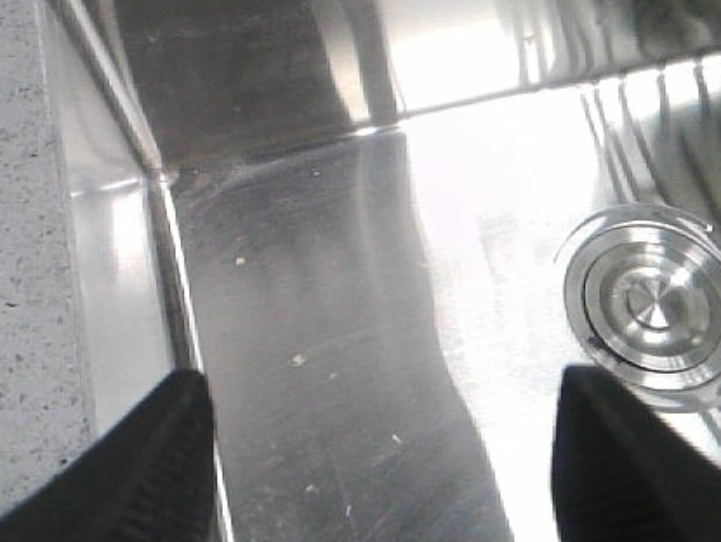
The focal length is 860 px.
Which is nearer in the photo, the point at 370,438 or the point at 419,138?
the point at 370,438

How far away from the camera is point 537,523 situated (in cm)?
46.4

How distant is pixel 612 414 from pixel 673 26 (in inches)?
20.39

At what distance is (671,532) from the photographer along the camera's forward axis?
3.14 inches

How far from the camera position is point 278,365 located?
48.9 centimetres

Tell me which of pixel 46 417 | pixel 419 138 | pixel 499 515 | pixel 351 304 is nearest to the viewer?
pixel 46 417

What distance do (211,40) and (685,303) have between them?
321 mm

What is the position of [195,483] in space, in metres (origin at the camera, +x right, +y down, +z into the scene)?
(-0.020, 0.026, 0.107)

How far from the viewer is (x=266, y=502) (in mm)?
459

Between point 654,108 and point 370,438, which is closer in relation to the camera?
point 370,438

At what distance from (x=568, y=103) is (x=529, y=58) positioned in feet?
0.160

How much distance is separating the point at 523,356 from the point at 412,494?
0.102 meters

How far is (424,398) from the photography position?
0.487 metres

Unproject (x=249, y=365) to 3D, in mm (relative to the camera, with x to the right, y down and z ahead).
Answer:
(-62, 53, 488)

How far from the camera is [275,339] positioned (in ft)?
1.624

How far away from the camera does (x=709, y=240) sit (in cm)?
53.9

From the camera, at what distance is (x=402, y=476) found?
469mm

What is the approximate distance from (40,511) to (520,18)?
471 millimetres

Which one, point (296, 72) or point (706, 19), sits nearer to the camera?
point (296, 72)

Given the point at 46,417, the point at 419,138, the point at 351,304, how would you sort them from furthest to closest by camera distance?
1. the point at 419,138
2. the point at 351,304
3. the point at 46,417

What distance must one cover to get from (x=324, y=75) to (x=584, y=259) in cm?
19.6

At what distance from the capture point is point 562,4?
0.502 meters

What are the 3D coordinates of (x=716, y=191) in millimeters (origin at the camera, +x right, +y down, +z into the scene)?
(232, -51, 552)
